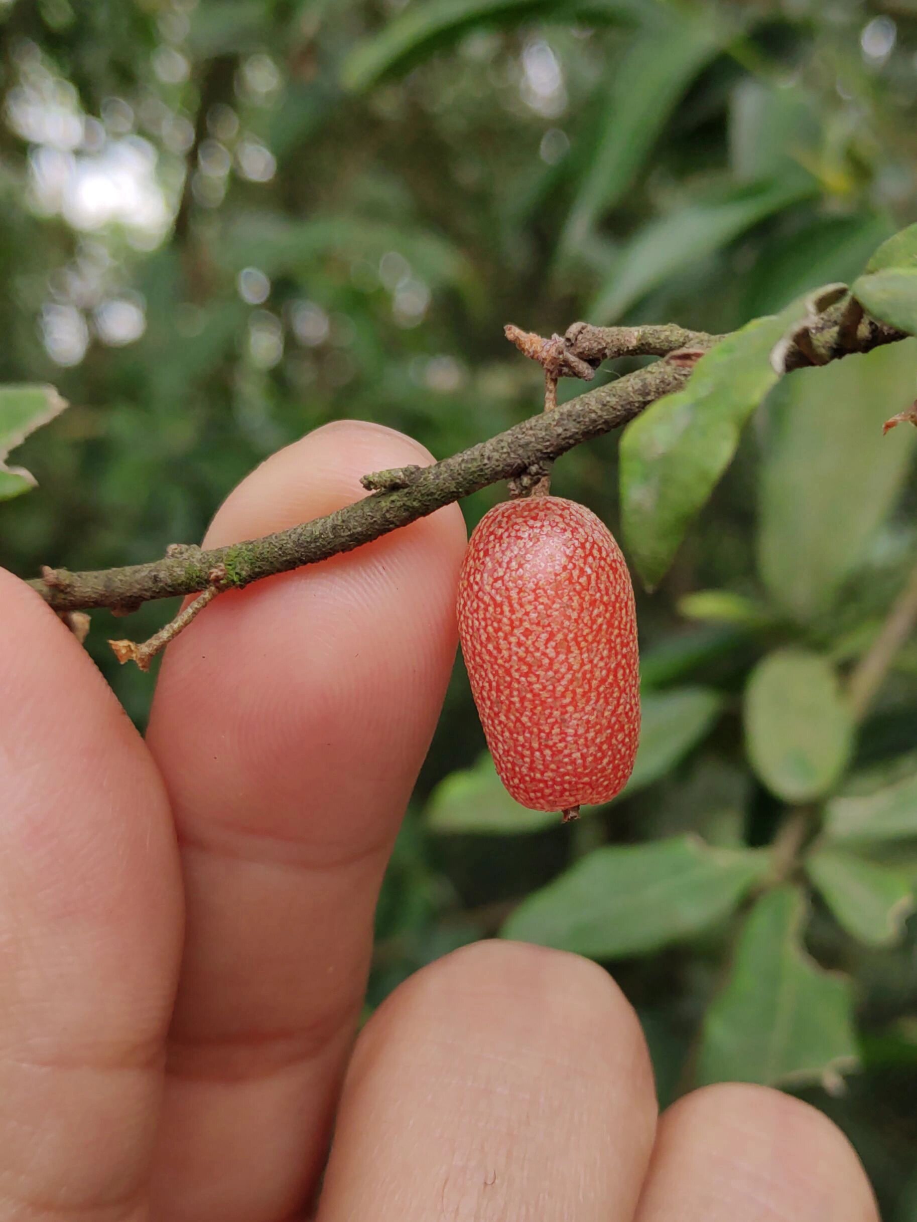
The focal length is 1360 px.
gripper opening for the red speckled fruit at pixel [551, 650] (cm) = 1.2
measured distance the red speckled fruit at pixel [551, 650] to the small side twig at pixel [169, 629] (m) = 0.029
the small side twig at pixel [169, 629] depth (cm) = 10.0
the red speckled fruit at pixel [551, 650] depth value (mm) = 92
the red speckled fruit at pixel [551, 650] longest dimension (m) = 0.022
